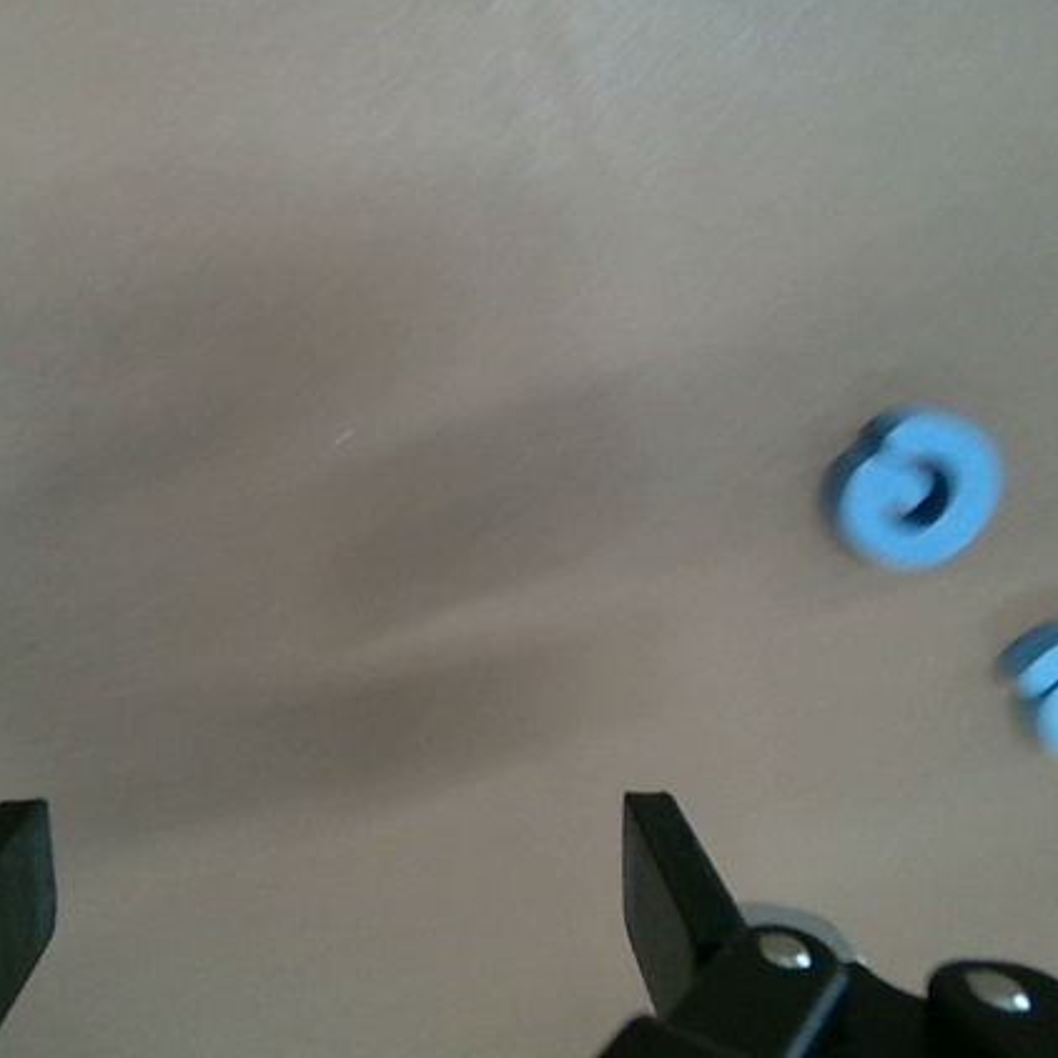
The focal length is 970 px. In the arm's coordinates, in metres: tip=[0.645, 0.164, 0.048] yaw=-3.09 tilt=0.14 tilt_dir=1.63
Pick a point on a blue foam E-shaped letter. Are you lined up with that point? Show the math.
Blue foam E-shaped letter: pixel (916, 487)
Spot straight below the gripper: (349, 668)
Offset right in the image ~ 0.119 m
Offset up in the image ~ 0.041 m
Image right, in the arm's axes = (cos(yaw), sin(yaw)) = (cos(-3.09), sin(-3.09)) = (-0.999, -0.052)
Image up, in the arm's axes = (-sin(yaw), cos(yaw)) = (0.052, -0.999)
Move = offset right * image right + offset up * image up = 0.119 * (-0.999, -0.052) + 0.041 * (0.052, -0.999) = (-0.117, -0.047) m
New position = tip + move = (0.645, 0.164) + (-0.117, -0.047) = (0.528, 0.117) m
Length of the move = sqrt((-0.117)**2 + (-0.047)**2) = 0.126 m
Lined up (within 0.02 m)? 0.126 >= 0.02, so no
